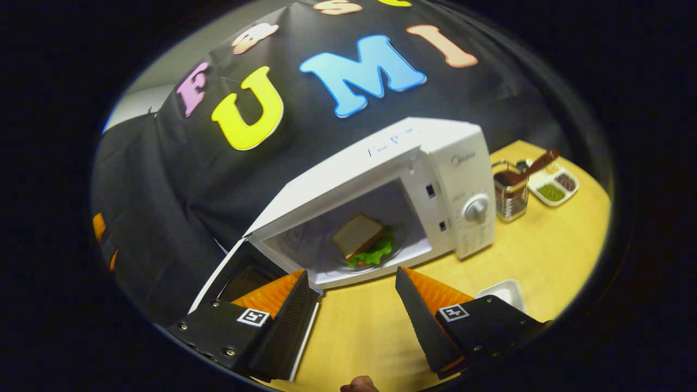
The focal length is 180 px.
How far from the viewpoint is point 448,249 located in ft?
0.928

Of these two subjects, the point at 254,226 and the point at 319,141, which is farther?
the point at 319,141

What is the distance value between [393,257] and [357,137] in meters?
0.413

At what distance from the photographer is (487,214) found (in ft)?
0.662

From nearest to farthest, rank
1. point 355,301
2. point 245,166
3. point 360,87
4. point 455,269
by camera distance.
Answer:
point 455,269
point 355,301
point 360,87
point 245,166

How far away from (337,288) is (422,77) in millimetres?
777

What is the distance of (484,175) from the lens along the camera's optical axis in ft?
0.567

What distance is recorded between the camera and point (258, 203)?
60.3cm

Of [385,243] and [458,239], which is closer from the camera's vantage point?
[458,239]

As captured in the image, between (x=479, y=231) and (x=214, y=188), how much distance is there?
836 mm

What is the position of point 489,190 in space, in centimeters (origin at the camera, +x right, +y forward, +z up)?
(19.3, 18.3, 1.4)

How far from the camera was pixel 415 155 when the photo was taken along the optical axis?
0.194 meters

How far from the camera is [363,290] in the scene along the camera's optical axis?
0.353 m

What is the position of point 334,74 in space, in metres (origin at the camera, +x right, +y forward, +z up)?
(-0.050, 0.427, 0.459)

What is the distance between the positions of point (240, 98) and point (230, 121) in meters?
0.107

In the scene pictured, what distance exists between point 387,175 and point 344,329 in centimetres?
36.1

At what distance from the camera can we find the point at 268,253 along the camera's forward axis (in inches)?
11.97

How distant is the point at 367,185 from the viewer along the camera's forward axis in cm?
22.1

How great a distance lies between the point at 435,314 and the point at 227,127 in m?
0.746

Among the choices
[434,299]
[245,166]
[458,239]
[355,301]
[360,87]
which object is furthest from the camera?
[245,166]

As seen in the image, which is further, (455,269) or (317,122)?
(317,122)

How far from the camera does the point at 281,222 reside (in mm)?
260

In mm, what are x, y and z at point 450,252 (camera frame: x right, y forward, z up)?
(213, 306, -127)
